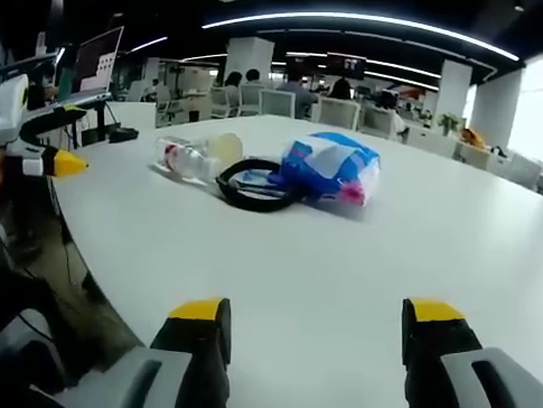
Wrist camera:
Compare the white table near (469,259) with the bottle near (195,158): which one is closer to the camera?
the white table

Work out how far the packet near (331,168) is from the camera's viewpoint.
0.32 meters

So how far away from us is the surface at (358,120) in this picture?
2.74 meters

How far from the packet near (331,168) is the white table near (469,259)?
0.23 meters

Straight-line distance, the surface at (426,261) to the bottle near (195,158)?
0.36 meters

Estimate the distance between the camera and the surface at (426,261).
0.23 meters

